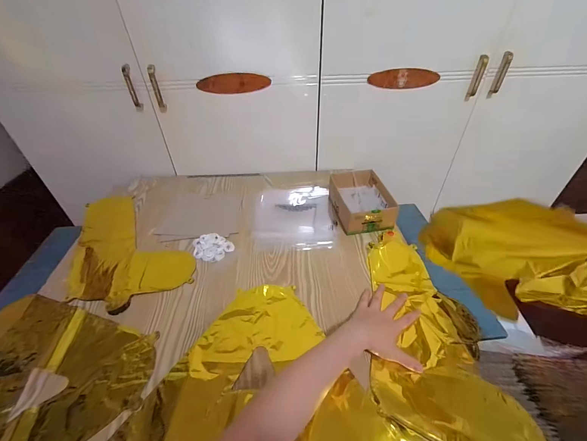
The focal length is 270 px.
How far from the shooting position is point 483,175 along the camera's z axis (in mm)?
999

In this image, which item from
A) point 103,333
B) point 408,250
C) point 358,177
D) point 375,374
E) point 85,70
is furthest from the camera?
point 85,70

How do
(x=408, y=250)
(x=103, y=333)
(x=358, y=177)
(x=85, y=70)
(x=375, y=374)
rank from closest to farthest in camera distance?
1. (x=375, y=374)
2. (x=103, y=333)
3. (x=408, y=250)
4. (x=358, y=177)
5. (x=85, y=70)

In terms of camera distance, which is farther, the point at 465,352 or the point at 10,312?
the point at 10,312

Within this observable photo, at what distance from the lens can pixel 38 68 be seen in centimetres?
72.1

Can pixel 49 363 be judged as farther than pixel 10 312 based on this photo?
No

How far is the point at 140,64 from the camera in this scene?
70.3 centimetres

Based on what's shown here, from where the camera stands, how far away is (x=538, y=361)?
0.654 m

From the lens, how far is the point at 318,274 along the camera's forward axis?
1.919 ft

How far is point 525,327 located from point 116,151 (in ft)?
4.731

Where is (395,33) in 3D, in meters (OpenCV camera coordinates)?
(0.283, -0.519, 0.759)

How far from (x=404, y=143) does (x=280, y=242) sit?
1.918 feet

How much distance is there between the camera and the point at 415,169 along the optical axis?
38.37 inches

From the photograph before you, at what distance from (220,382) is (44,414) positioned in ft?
0.827

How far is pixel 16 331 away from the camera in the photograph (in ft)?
1.639

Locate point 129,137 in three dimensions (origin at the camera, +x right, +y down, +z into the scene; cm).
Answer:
(-54.6, -27.5, 90.9)

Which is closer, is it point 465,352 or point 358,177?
point 465,352

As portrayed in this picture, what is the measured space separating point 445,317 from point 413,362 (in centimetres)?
12.5

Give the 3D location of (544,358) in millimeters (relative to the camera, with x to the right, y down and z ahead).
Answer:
(603, 330, 656)

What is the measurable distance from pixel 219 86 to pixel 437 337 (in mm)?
774

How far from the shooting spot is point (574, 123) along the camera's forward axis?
86.9cm

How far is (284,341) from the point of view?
0.476 m

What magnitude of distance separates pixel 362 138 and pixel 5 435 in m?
1.001
